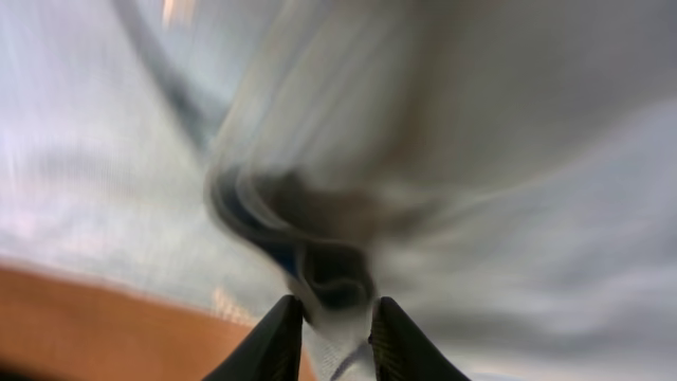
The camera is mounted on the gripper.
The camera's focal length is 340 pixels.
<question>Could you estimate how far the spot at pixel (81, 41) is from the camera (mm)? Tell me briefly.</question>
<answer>I'd estimate 114 millimeters.</answer>
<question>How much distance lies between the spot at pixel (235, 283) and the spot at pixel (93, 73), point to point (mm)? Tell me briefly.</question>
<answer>Best guess: 103 millimeters.</answer>
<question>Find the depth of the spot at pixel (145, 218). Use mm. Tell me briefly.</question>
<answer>Maybe 153 millimeters.</answer>
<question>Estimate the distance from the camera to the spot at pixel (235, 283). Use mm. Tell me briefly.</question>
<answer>The spot at pixel (235, 283) sits about 163 millimeters away.</answer>
